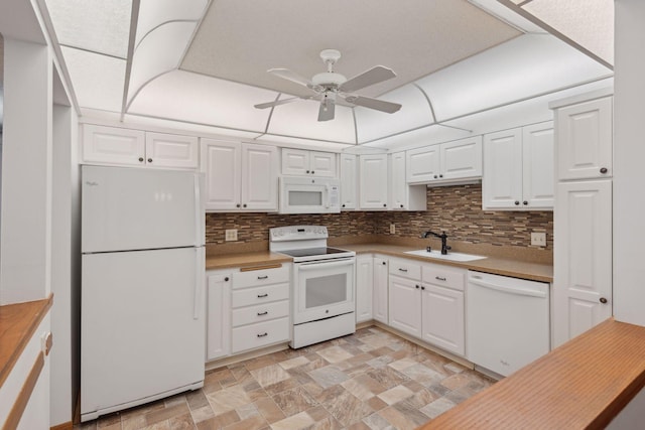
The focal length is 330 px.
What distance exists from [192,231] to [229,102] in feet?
4.33

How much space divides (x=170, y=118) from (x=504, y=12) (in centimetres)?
263

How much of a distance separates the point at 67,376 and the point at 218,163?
77.0 inches

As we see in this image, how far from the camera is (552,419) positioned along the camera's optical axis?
70 centimetres

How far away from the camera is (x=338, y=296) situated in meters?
3.51

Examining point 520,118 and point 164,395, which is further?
point 520,118

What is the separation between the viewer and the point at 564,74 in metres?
2.34

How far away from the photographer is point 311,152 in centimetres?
376

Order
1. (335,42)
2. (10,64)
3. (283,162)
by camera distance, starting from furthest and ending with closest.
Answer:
(283,162), (335,42), (10,64)

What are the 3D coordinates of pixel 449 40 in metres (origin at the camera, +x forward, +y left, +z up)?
(2.00, -0.78, 1.07)

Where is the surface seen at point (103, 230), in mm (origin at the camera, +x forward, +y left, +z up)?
(2197, 1470, -101)

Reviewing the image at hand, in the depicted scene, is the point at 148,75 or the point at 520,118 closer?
the point at 148,75

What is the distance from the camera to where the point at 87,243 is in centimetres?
216

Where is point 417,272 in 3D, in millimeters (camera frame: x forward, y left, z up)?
(3266, -949, -573)

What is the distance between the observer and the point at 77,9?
1294 mm

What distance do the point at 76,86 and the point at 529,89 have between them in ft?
10.6

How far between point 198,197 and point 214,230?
97 cm

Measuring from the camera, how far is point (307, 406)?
2344 mm

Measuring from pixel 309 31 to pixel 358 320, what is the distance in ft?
9.61

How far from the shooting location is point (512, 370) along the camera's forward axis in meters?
2.48

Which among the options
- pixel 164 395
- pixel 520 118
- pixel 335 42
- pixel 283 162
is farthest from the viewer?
pixel 283 162

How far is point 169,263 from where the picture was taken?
95.4 inches
